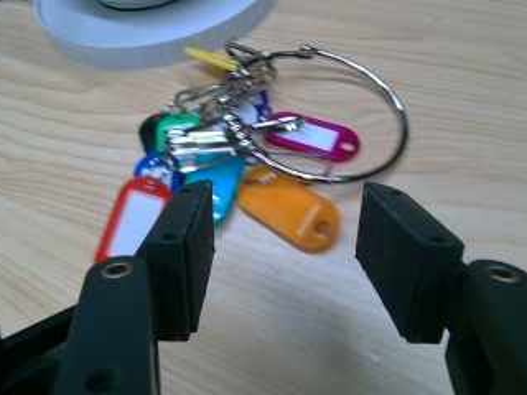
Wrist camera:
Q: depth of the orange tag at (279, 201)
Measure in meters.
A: I'd estimate 0.148 meters.
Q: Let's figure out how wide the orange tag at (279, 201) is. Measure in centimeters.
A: Approximately 2.2 centimeters.
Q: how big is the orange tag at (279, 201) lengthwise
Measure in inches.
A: Looks like 1.8 inches.
